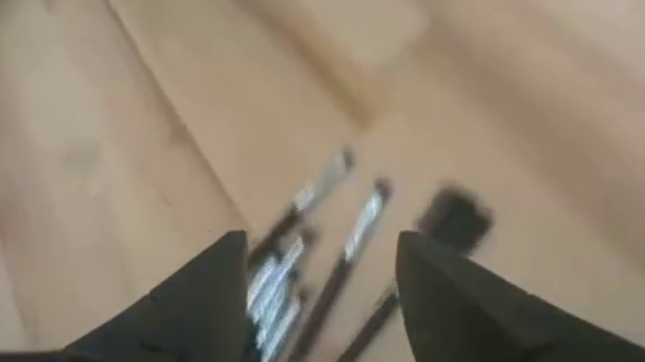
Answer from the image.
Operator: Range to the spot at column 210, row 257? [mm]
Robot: 88 mm.
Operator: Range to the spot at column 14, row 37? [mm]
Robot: 356 mm.
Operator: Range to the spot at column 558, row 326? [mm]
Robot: 69 mm.
